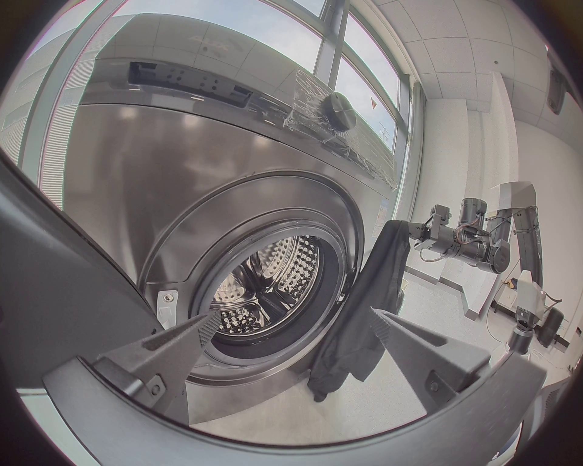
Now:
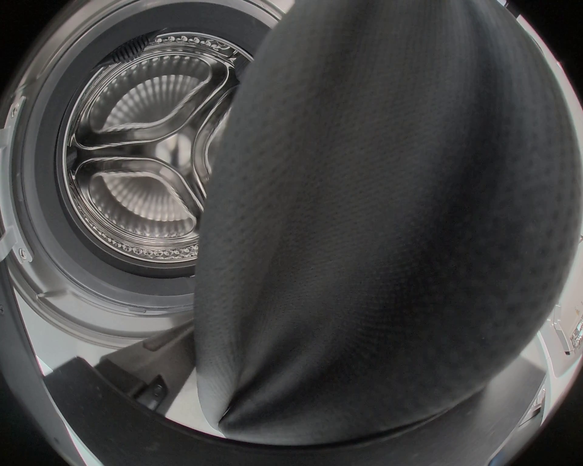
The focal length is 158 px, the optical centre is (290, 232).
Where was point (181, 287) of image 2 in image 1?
[260, 352]
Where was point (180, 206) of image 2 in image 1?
[236, 283]
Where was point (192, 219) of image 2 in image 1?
[243, 290]
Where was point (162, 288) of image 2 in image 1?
[252, 353]
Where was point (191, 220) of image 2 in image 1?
[242, 291]
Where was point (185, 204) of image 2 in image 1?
[240, 281]
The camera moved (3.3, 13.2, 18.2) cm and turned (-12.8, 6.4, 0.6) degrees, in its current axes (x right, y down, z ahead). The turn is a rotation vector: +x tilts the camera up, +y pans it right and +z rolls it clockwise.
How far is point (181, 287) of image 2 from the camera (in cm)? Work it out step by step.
Same point in image 1: (260, 352)
Lens distortion: too large to triangulate
Estimated depth ≈ 16.6 cm
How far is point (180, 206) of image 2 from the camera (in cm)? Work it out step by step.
Same point in image 1: (236, 283)
Lens distortion: too large to triangulate
Estimated depth ≈ 35.7 cm
